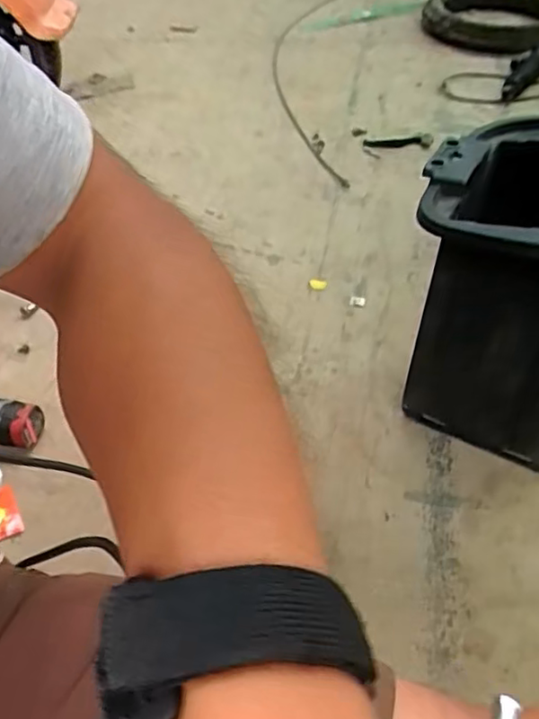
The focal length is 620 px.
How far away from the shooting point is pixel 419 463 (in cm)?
73.4

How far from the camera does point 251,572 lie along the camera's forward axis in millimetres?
142

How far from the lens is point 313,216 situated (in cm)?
109.7

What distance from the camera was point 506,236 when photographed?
1.678 feet

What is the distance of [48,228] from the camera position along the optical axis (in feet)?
0.666

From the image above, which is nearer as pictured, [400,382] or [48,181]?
[48,181]

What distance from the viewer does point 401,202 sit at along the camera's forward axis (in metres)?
1.019

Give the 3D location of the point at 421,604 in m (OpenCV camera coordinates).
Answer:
(0.151, 0.243, 0.613)

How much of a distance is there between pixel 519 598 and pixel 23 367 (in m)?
0.659

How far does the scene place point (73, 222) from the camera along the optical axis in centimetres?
20.2

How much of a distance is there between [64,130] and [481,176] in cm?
48.4

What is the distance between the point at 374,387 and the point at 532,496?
235 mm

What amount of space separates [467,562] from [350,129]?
88.7 centimetres

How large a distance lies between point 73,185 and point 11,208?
0.021 metres

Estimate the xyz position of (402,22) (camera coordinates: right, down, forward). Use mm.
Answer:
(320, -813, 1538)

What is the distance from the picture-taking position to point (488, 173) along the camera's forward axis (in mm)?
631

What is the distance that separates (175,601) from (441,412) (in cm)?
61.0

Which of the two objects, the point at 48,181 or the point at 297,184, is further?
the point at 297,184

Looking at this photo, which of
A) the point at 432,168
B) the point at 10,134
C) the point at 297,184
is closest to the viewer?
the point at 10,134

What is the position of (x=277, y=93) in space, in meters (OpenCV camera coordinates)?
(0.015, -0.521, 1.242)

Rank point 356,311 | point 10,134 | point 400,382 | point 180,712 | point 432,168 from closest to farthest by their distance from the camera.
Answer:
1. point 180,712
2. point 10,134
3. point 432,168
4. point 400,382
5. point 356,311

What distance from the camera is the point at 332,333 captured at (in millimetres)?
910

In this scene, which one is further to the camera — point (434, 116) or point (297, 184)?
point (434, 116)
